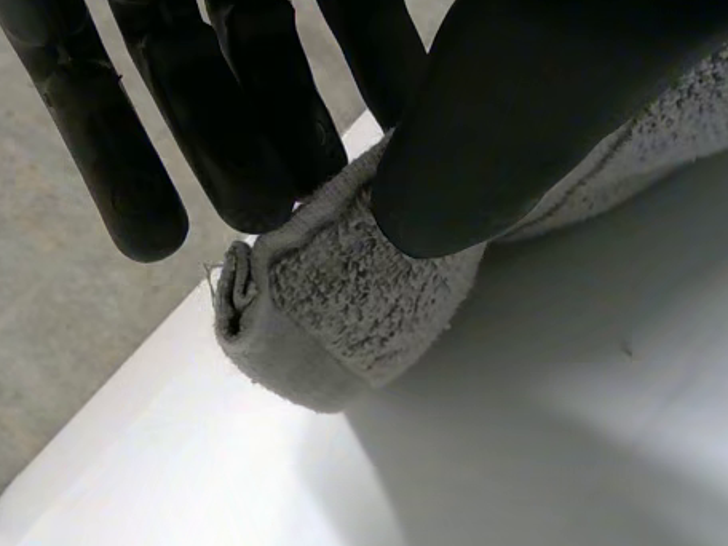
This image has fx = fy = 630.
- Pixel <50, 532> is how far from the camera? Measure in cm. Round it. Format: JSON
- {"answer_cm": 47}
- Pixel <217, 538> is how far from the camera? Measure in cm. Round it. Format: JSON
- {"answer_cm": 32}
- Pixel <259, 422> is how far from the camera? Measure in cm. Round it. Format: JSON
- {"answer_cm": 37}
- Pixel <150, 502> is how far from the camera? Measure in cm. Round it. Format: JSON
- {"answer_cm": 40}
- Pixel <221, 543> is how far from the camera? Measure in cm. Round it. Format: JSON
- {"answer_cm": 31}
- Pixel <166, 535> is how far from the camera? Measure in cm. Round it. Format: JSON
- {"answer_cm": 35}
